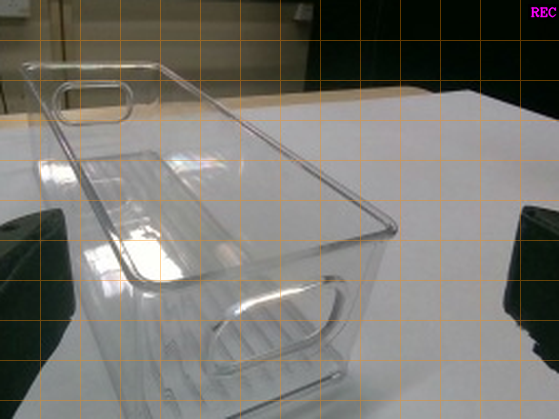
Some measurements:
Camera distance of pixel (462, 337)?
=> 24.3 cm
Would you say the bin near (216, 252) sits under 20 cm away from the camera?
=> no
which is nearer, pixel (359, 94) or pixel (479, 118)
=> pixel (479, 118)
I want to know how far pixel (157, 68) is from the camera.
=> 34.1 cm
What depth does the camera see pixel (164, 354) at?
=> 14.4 cm
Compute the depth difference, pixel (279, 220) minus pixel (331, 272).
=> 7.3 cm
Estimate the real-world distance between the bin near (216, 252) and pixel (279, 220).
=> 5.6 cm
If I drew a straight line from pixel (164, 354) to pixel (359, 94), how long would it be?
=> 63.0 cm
